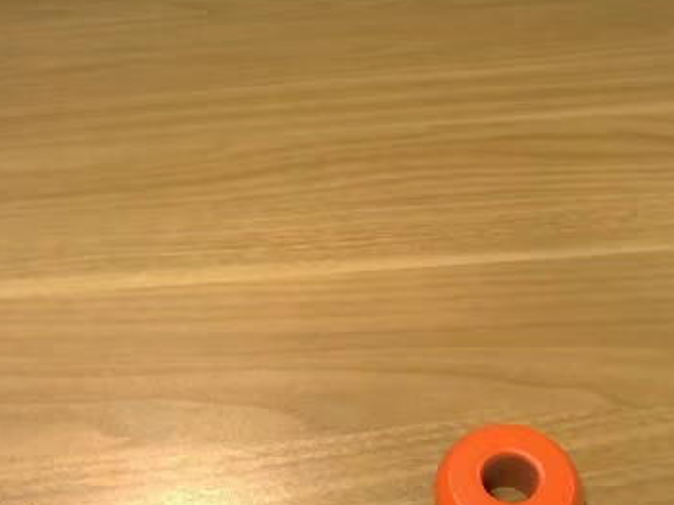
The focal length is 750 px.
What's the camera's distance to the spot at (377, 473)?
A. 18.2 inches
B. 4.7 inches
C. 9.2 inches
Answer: C
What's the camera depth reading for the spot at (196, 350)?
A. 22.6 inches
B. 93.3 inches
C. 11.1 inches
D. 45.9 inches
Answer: C
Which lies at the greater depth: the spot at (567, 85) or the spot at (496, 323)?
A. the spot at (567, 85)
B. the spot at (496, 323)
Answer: A
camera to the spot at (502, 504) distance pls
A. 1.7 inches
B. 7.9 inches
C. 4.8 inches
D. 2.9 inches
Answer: B
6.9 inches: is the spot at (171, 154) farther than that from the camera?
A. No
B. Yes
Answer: B
